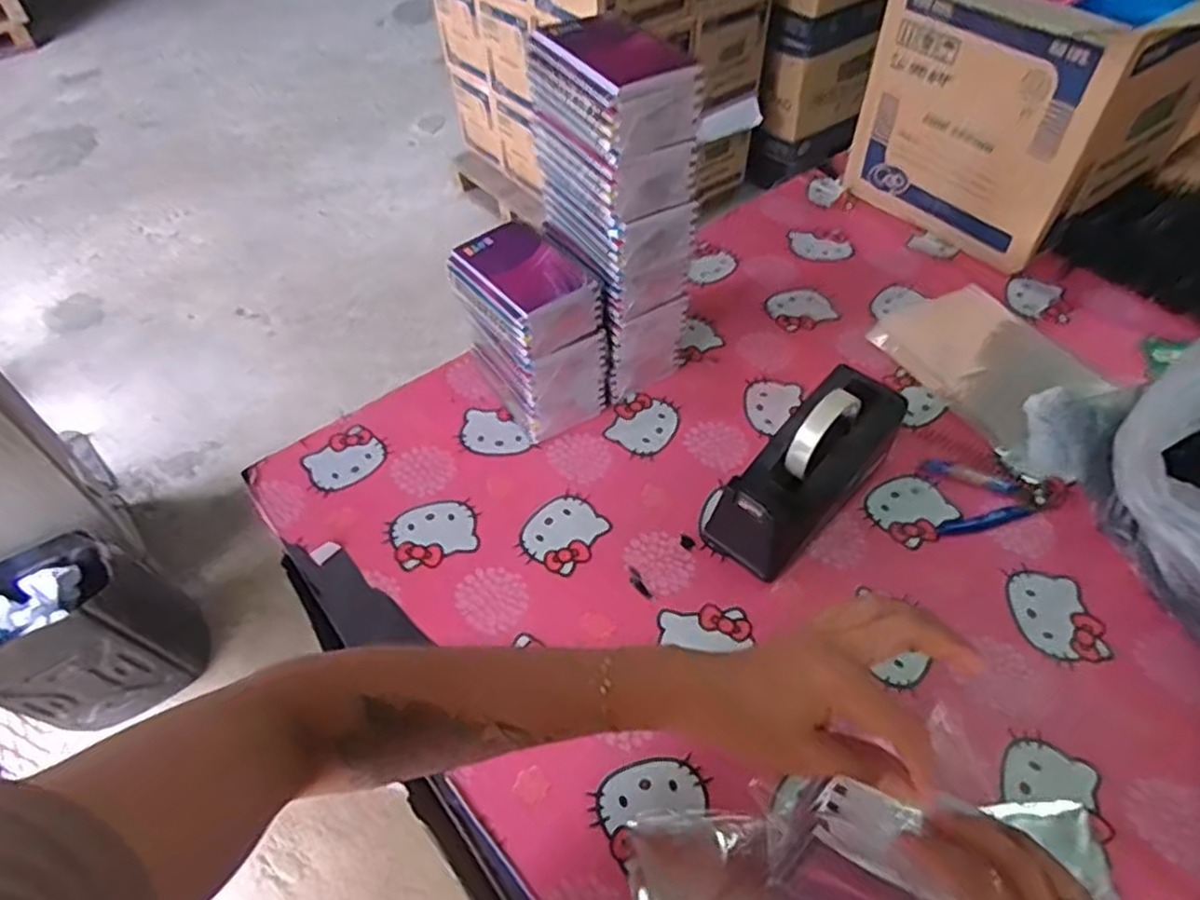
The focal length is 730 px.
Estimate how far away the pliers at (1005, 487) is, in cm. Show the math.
Edge pixels: (941, 522), (1056, 504)
Real span parallel to the image plane ≈ 11.1 cm
Apparent span = √((1056 − 941)² + (522 − 504)²) = 116 px
Distance = focal length × real span / apparent span = 730 × 11.1 / 116 = 69.9 cm
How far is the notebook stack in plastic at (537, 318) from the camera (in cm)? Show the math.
Edge pixels: (495, 227), (587, 420)
Real span parallel to the image plane ≈ 21.8 cm
Apparent span = √((587 − 495)² + (420 − 227)²) = 214 px
Distance = focal length × real span / apparent span = 730 × 21.8 / 214 = 74.4 cm
